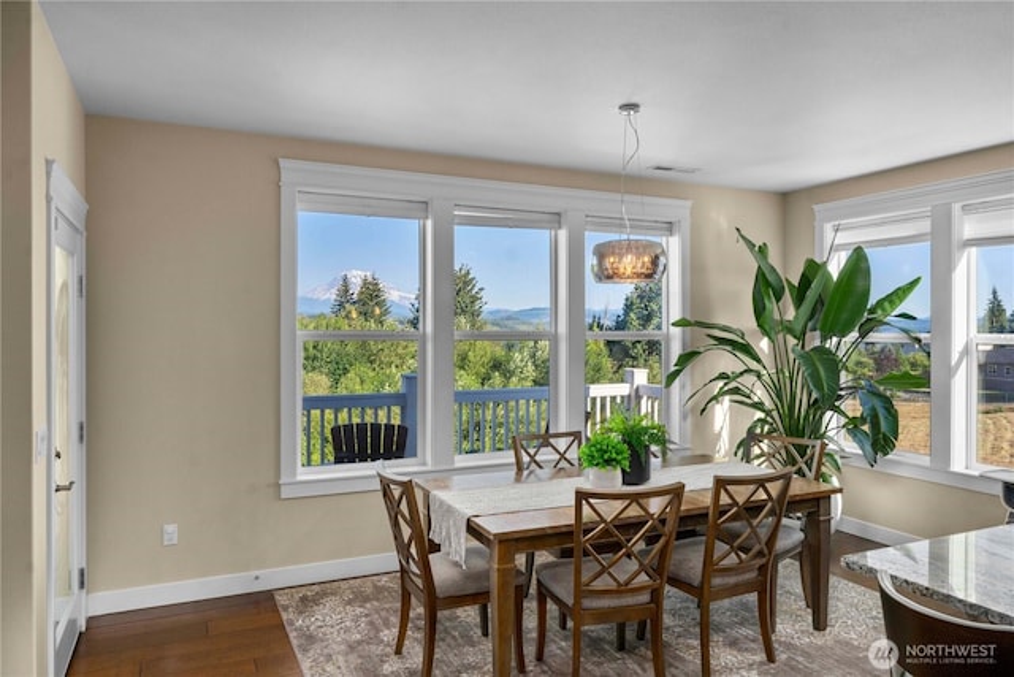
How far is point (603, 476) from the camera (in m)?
3.158
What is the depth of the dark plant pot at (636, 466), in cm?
333.4
